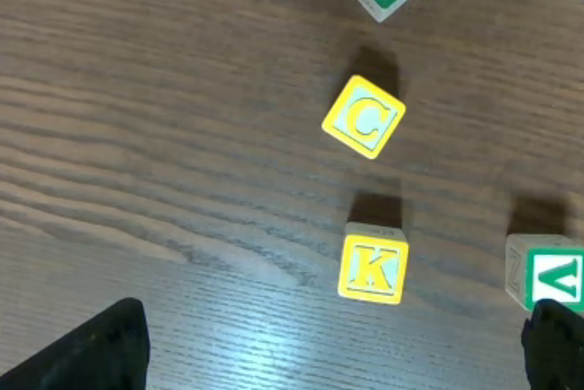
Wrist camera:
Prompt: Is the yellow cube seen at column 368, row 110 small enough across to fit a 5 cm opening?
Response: Yes.

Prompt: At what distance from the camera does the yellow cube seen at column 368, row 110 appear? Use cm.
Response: Estimated at 24 cm.

